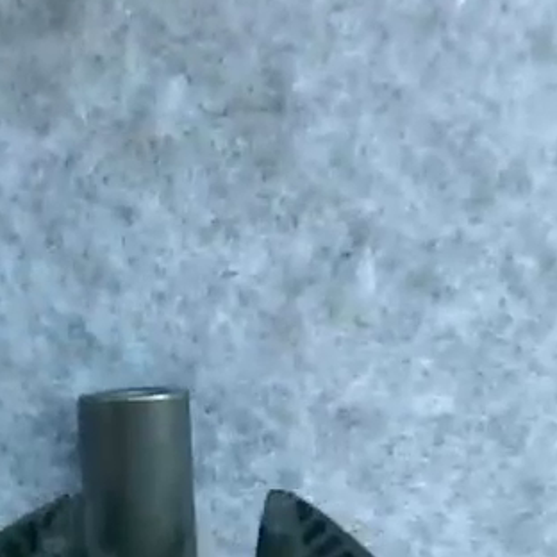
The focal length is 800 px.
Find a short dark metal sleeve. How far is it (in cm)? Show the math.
Position in the image: (136, 454)
Edge pixels: (84, 504), (192, 498)
Span in pixels = √((192 − 84)² + (504 − 498)²) = 108 px
True span ≈ 1.6 cm
Depth = focal length × true span / span in pixels = 800 × 1.6 / 108 = 11.9 cm
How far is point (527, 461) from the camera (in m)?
0.144
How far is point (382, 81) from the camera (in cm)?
13.9
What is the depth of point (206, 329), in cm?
14.1
